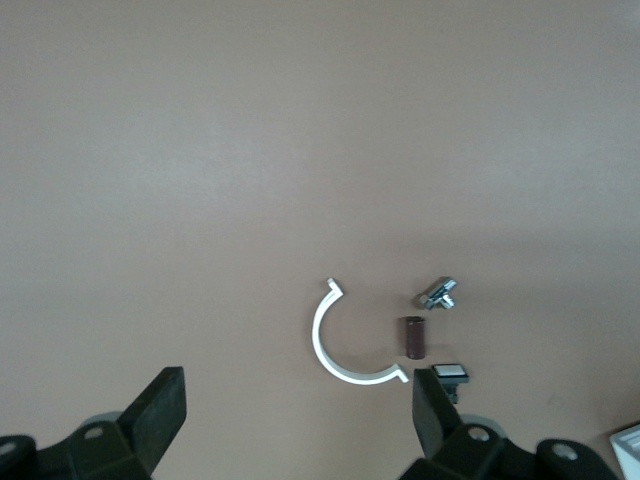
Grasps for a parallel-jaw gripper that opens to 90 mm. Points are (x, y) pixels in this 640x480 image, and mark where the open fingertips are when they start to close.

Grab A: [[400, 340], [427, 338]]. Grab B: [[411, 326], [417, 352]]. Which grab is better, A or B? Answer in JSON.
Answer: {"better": "A", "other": "too_narrow"}

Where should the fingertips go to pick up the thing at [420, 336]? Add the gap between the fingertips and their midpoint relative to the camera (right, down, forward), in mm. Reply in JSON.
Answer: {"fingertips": [[399, 337], [429, 336]], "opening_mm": 47, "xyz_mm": [143, 146, 611]}

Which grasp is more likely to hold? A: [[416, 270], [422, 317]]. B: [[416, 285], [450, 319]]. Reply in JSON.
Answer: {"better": "B", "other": "slips"}

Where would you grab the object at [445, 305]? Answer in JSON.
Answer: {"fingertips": [[429, 282], [451, 310]]}

